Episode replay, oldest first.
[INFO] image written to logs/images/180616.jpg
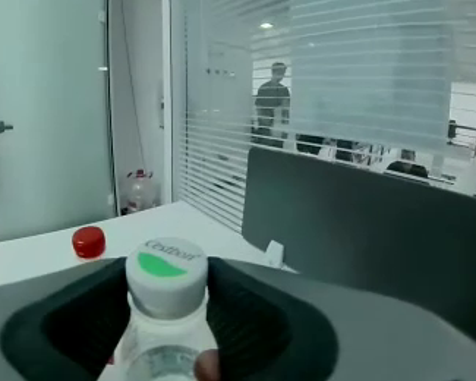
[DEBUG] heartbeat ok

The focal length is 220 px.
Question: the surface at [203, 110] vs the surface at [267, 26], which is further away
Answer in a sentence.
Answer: Of the pair the surface at [203, 110] and the surface at [267, 26], the one farther out is the surface at [203, 110].

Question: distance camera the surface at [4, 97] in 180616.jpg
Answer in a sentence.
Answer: Relative to the camera, the surface at [4, 97] in 180616.jpg sits at a depth of 738 mm.

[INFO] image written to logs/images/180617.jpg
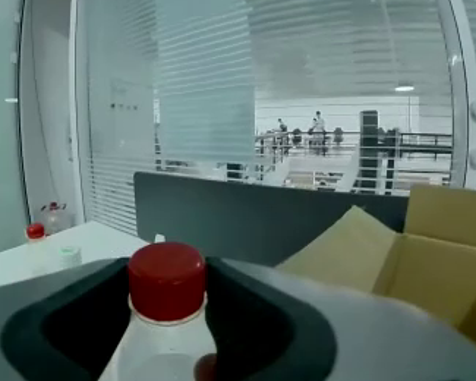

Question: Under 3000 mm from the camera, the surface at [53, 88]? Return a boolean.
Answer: true

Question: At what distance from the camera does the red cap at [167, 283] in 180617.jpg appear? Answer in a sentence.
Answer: In camera coordinates, the red cap at [167, 283] in 180617.jpg has a depth of 86 mm.

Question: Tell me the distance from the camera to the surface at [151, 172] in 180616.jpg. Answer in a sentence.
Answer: The camera's distance to the surface at [151, 172] in 180616.jpg comes out to 1948 mm.

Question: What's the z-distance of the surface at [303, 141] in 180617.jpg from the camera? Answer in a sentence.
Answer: From where the picture was taken, the surface at [303, 141] in 180617.jpg is about 543 mm away.

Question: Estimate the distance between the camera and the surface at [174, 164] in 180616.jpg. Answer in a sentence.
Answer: The camera is separated from the surface at [174, 164] in 180616.jpg by 796 mm.

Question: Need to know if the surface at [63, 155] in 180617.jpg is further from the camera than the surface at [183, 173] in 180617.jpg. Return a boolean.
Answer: true

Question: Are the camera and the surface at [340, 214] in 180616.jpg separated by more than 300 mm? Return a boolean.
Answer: true

